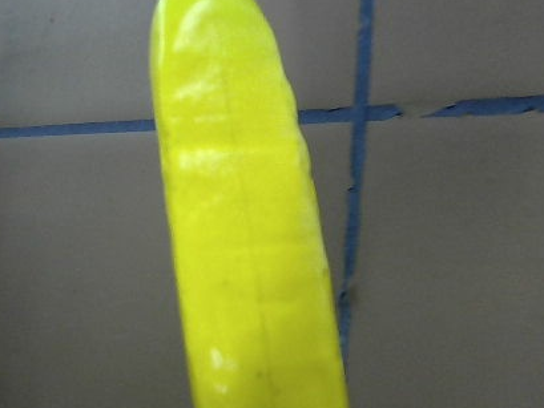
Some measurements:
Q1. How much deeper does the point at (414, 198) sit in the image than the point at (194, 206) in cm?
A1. approximately 23.7 centimeters

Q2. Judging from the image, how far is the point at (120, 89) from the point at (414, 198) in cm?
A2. approximately 27.1 centimeters

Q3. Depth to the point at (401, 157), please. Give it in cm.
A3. approximately 38.1 centimeters

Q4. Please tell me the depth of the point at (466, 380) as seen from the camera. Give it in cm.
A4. approximately 34.5 centimeters

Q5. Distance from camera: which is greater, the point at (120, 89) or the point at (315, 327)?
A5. the point at (120, 89)

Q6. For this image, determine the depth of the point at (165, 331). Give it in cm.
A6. approximately 45.2 centimeters

